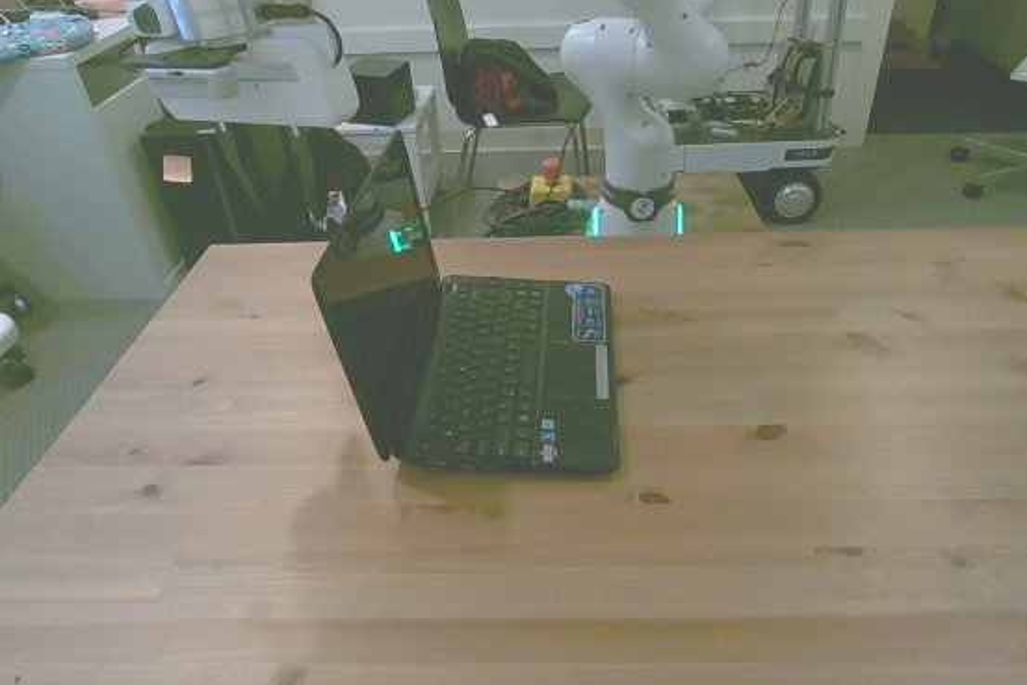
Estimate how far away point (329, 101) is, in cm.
58.8
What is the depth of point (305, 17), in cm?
56.9
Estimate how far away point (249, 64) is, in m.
0.60
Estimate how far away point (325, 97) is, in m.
0.59
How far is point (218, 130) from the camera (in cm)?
67.0
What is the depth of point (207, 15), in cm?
56.3
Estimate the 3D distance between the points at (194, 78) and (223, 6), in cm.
10.0
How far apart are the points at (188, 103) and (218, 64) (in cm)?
6.1
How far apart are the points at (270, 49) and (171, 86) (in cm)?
13.4
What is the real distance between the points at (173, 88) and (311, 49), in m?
0.17
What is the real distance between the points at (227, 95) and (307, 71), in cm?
9.9
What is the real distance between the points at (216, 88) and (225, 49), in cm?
5.3
